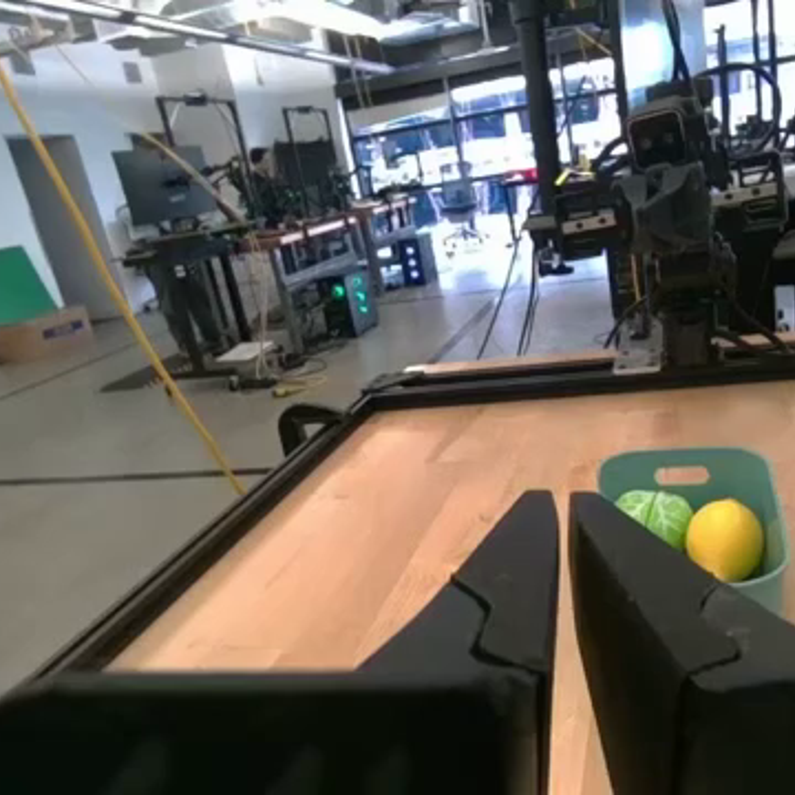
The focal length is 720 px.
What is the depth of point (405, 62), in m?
5.340
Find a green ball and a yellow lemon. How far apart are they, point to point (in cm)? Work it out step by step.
Green ball: at (659, 509), depth: about 43.6 cm
Yellow lemon: at (727, 533), depth: about 40.4 cm
Difference across the image: about 3.3 cm
Depth difference = 43.6 - 40.4 = 3.2 cm
Total distance = sqrt(difference across the image^2 + depth difference^2) = sqrt(3.3^2 + 3.2^2) = 4.6 cm
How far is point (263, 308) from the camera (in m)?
4.854
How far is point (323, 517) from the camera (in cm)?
59.7
